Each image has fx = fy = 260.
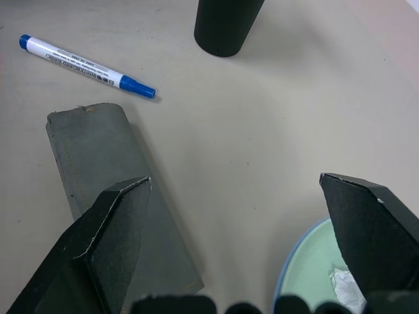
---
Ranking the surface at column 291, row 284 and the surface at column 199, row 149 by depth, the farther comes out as the surface at column 199, row 149.
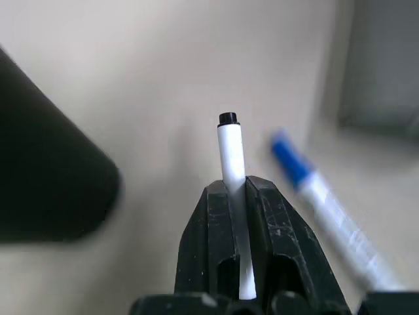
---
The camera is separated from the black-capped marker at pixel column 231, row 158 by 96 millimeters.
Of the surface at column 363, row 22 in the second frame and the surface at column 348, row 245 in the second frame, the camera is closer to the surface at column 348, row 245 in the second frame.
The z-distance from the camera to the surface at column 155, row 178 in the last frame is 147 millimeters.
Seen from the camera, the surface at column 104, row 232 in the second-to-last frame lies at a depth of 66 millimeters.
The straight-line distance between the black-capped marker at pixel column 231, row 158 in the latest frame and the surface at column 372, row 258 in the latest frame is 91 millimeters.
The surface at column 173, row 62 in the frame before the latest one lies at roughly 263 millimeters from the camera.
